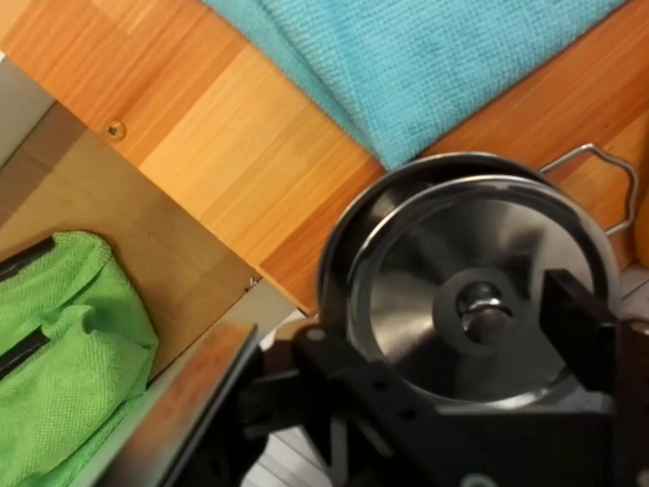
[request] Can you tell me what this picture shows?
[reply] A gripper is over a metal pot and its lid at the edge of a wooden surface, with a blue cloth beside the pot and a green cloth off to the left.
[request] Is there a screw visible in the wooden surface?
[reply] Yes, there is a screw in the wood.
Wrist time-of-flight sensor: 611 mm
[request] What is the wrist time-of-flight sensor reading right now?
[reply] 611 mm
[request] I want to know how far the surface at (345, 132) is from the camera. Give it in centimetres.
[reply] Roughly 19.5 cm
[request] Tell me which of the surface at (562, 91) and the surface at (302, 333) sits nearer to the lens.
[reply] The surface at (302, 333)
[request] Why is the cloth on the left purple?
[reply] It's green, not purple.
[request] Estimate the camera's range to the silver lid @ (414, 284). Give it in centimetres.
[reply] Roughly 17.2 cm
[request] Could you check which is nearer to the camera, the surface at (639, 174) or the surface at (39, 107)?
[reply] The surface at (639, 174)
